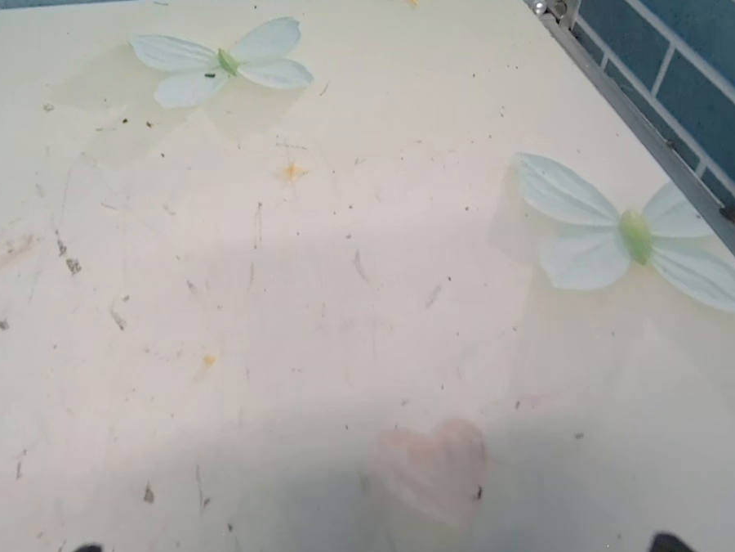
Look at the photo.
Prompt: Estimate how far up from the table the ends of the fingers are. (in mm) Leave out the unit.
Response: 71

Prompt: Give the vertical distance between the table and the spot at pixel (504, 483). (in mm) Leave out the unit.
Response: 0

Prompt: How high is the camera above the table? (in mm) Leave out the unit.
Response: 174

